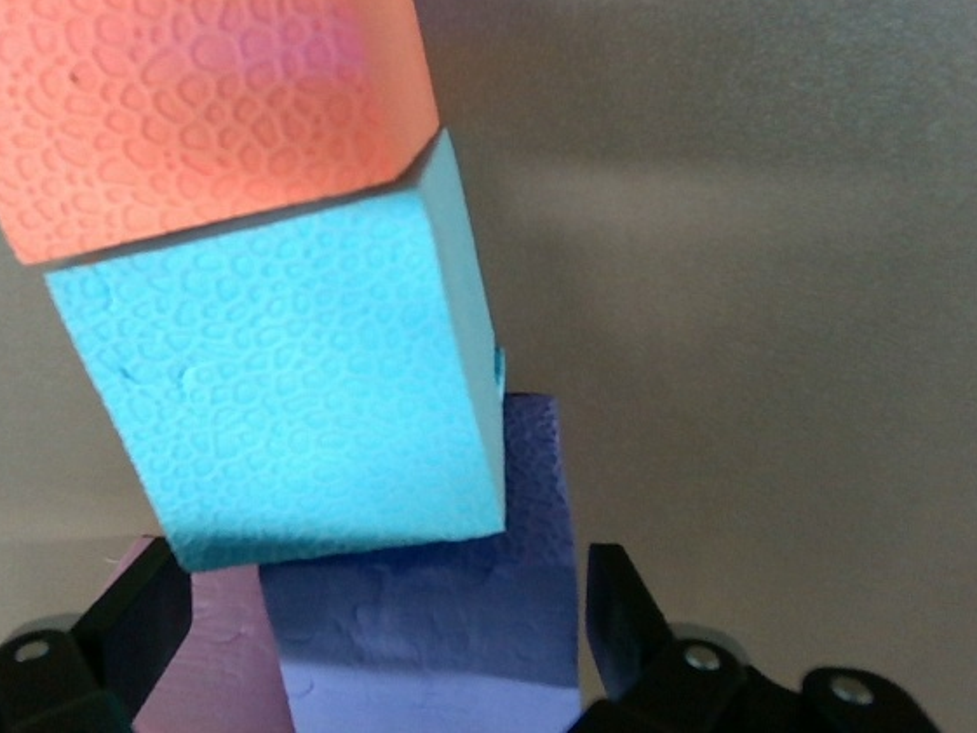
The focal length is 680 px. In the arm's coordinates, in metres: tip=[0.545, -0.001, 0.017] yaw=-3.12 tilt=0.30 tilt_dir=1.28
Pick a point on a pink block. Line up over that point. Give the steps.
Pink block: at (220, 685)
Where the gripper would land: (389, 577)
Gap right in the image: about -0.039 m
Gap up in the image: about -0.020 m
Image right, in the arm's axes = (cos(yaw), sin(yaw)) = (cos(-3.12), sin(-3.12)) = (-1.000, -0.022)
Image up, in the arm's axes = (-sin(yaw), cos(yaw)) = (0.022, -1.000)
Move = gap right * image right + gap up * image up = -0.039 * (-1.000, -0.022) + (-0.020) * (0.022, -1.000) = (0.039, 0.021) m
New position = tip + move = (0.545, -0.001) + (0.039, 0.021) = (0.584, 0.020) m
Distance to move = sqrt(0.039^2 + 0.021^2) = 0.044 m
Already lined up (within 0.02 m)? 0.044 >= 0.02, so no
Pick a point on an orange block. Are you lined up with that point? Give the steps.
Orange block: at (154, 67)
Where the gripper would land: (389, 577)
Gap right in the image: about -0.020 m
Gap up in the image: about 0.117 m
Image right, in the arm's axes = (cos(yaw), sin(yaw)) = (cos(-3.12), sin(-3.12)) = (-1.000, -0.022)
Image up, in the arm's axes = (-sin(yaw), cos(yaw)) = (0.022, -1.000)
Move = gap right * image right + gap up * image up = -0.020 * (-1.000, -0.022) + 0.117 * (0.022, -1.000) = (0.023, -0.117) m
New position = tip + move = (0.545, -0.001) + (0.023, -0.117) = (0.568, -0.118) m
Distance to move = sqrt(0.023^2 + (-0.117)^2) = 0.119 m
Lined up (within 0.02 m)? 0.119 >= 0.02, so no
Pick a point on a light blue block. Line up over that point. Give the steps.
Light blue block: at (293, 371)
Where the gripper would land: (389, 577)
Gap right in the image: about -0.006 m
Gap up in the image: about 0.074 m
Image right, in the arm's axes = (cos(yaw), sin(yaw)) = (cos(-3.12), sin(-3.12)) = (-1.000, -0.022)
Image up, in the arm's axes = (-sin(yaw), cos(yaw)) = (0.022, -1.000)
Move = gap right * image right + gap up * image up = -0.006 * (-1.000, -0.022) + 0.074 * (0.022, -1.000) = (0.008, -0.074) m
New position = tip + move = (0.545, -0.001) + (0.008, -0.074) = (0.553, -0.075) m
Distance to move = sqrt(0.008^2 + (-0.074)^2) = 0.074 m
Already lined up (within 0.02 m)? 0.074 >= 0.02, so no
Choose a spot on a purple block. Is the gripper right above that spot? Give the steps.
Purple block: at (424, 638)
Where the gripper would land: (389, 577)
Gap right in the image: about 0.012 m
Gap up in the image: about 0.019 m (measured parallel to the ground, though from here the point appears below the landing spot)
Image right, in the arm's axes = (cos(yaw), sin(yaw)) = (cos(-3.12), sin(-3.12)) = (-1.000, -0.022)
Image up, in the arm's axes = (-sin(yaw), cos(yaw)) = (0.022, -1.000)
Move = gap right * image right + gap up * image up = 0.012 * (-1.000, -0.022) + 0.019 * (0.022, -1.000) = (-0.012, -0.019) m
New position = tip + move = (0.545, -0.001) + (-0.012, -0.019) = (0.533, -0.020) m
Distance to move = sqrt((-0.012)^2 + (-0.019)^2) = 0.022 m
Lined up (within 0.02 m)? 0.022 >= 0.02, so no
